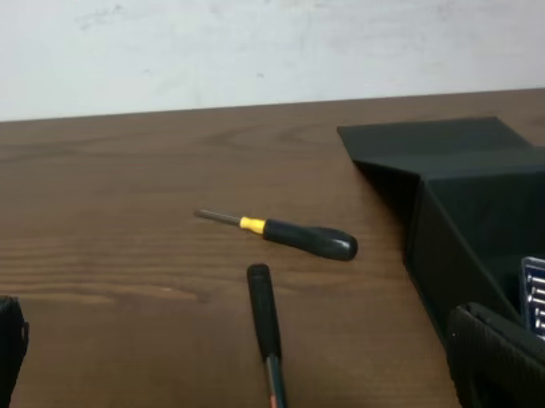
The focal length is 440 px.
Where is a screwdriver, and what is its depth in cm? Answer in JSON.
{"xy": [325, 242], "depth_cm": 34.5}
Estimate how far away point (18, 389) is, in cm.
26.7
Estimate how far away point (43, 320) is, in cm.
31.3
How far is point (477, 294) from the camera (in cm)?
23.1
